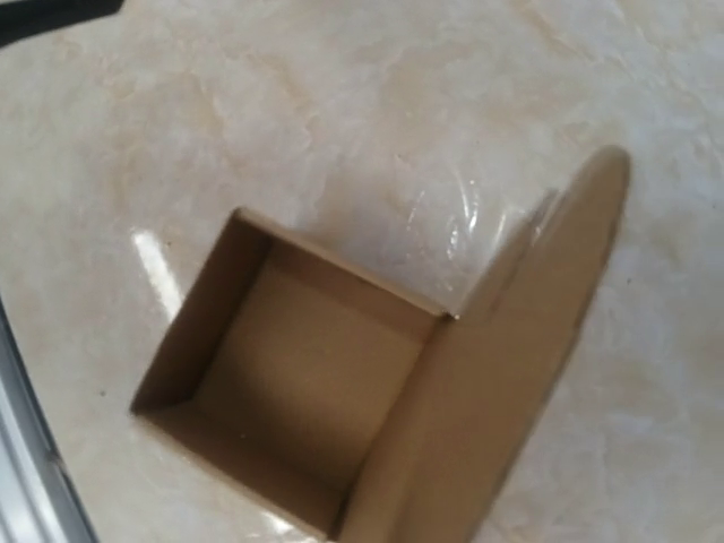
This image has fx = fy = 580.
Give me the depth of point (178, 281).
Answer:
Point (178, 281) sits about 32.4 cm away.
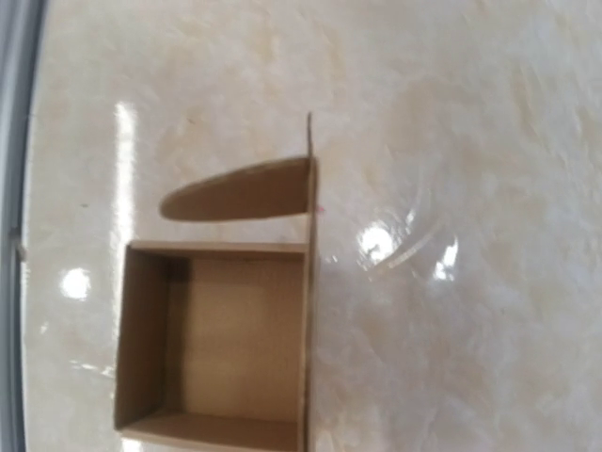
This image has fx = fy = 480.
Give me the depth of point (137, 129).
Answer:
Point (137, 129) sits about 33.9 cm away.
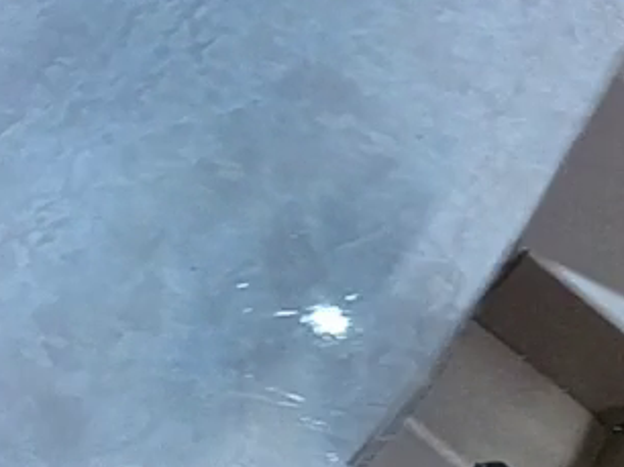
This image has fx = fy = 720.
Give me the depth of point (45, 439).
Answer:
Point (45, 439) sits about 30.9 cm away.
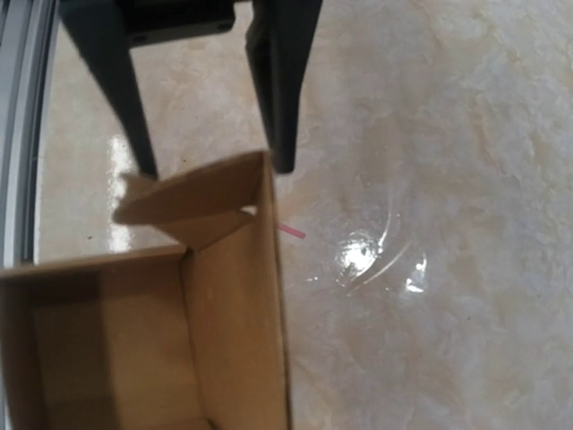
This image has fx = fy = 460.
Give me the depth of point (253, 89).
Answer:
Point (253, 89) sits about 38.1 cm away.
